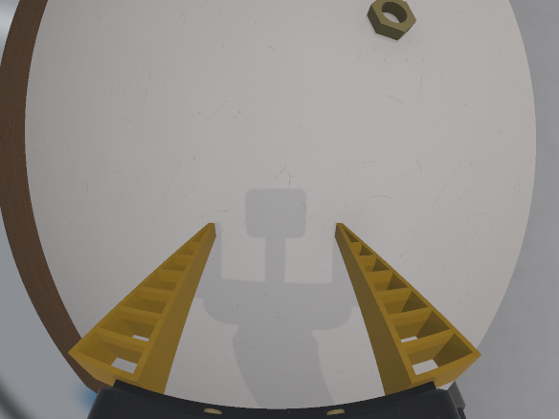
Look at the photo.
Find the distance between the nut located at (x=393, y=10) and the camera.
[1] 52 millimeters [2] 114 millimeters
2
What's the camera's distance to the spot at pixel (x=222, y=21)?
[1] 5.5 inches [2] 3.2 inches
1
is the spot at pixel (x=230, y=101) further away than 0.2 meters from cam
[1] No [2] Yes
1
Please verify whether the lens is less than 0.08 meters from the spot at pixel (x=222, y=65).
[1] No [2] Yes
1
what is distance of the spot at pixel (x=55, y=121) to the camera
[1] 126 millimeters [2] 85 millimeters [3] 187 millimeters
3
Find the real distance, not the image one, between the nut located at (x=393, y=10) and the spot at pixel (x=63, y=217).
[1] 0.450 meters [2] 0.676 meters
1
